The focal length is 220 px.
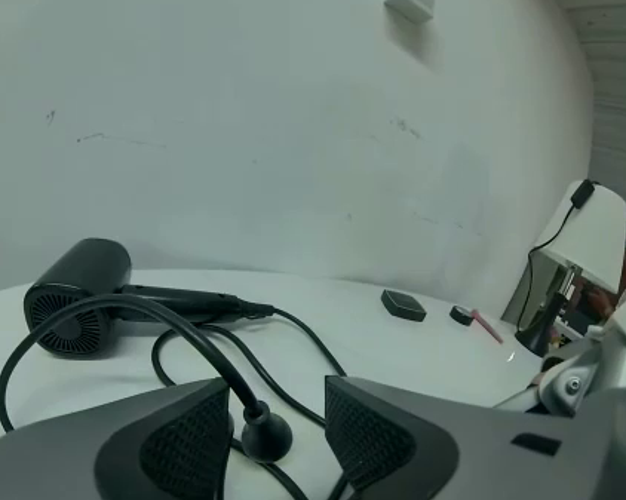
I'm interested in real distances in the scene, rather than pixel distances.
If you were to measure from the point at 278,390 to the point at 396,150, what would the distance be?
42.8 cm

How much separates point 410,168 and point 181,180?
411 millimetres

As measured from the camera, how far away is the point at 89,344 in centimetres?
11.2

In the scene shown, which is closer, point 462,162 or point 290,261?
point 290,261

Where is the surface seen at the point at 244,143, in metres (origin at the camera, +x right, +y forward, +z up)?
(-0.096, 0.300, 0.157)

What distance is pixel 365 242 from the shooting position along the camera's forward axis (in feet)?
1.450

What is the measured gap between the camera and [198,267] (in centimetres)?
32.7

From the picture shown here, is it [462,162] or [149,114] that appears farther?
[462,162]

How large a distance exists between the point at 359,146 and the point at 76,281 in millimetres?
413

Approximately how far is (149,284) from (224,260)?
127 millimetres

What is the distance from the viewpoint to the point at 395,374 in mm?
227

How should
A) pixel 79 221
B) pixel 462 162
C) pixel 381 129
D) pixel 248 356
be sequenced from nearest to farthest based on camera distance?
pixel 248 356 → pixel 79 221 → pixel 381 129 → pixel 462 162

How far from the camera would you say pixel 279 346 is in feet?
0.709

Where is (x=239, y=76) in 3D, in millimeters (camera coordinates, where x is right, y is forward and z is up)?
(-95, 264, 249)

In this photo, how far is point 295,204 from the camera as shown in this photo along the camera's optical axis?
14.25 inches

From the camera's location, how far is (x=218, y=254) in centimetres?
33.7

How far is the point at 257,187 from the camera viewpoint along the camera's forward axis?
32.9 cm
